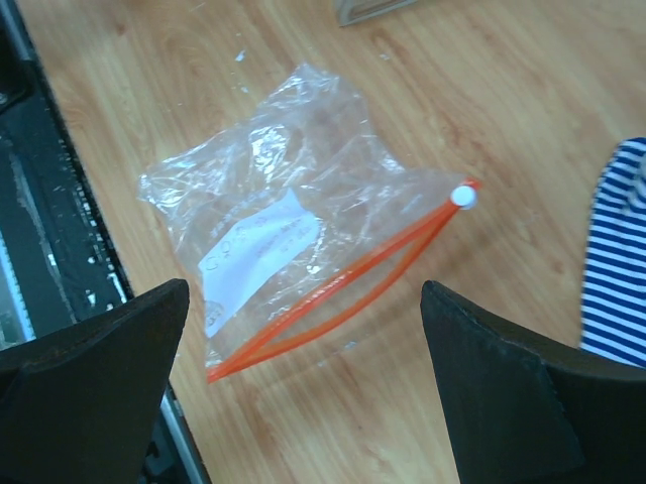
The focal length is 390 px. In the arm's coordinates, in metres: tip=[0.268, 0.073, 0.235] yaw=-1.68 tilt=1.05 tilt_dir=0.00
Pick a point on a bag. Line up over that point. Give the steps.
Bag: at (293, 212)
Where the gripper would land: (353, 301)
Gap right in the picture ~ -0.038 m
Gap up in the picture ~ 0.064 m
Picture right, in the arm's axes = (cos(yaw), sin(yaw)) = (cos(-1.68), sin(-1.68)) = (-0.109, -0.994)
Picture up, in the arm's axes = (-sin(yaw), cos(yaw)) = (0.994, -0.109)
Move = gap right * picture right + gap up * picture up = -0.038 * (-0.109, -0.994) + 0.064 * (0.994, -0.109) = (0.068, 0.031) m
Goal = tip + move = (0.268, 0.073) + (0.068, 0.031) = (0.336, 0.104) m
Length of the move = sqrt(0.068**2 + 0.031**2) = 0.075 m
Lined up before the move (within 0.02 m)? 0.075 >= 0.02, so no
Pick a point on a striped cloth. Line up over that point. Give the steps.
Striped cloth: at (613, 301)
Where the gripper would land: (353, 301)
Gap right in the picture ~ 0.204 m
Gap up in the picture ~ -0.002 m
Picture right, in the arm's axes = (cos(yaw), sin(yaw)) = (cos(-1.68), sin(-1.68)) = (-0.109, -0.994)
Picture up, in the arm's axes = (-sin(yaw), cos(yaw)) = (0.994, -0.109)
Move = gap right * picture right + gap up * picture up = 0.204 * (-0.109, -0.994) + (-0.002) * (0.994, -0.109) = (-0.024, -0.203) m
Goal = tip + move = (0.268, 0.073) + (-0.024, -0.203) = (0.244, -0.130) m
Length of the move = sqrt((-0.024)**2 + (-0.203)**2) = 0.204 m
Lined up before the move (within 0.02 m)? 0.204 >= 0.02, so no
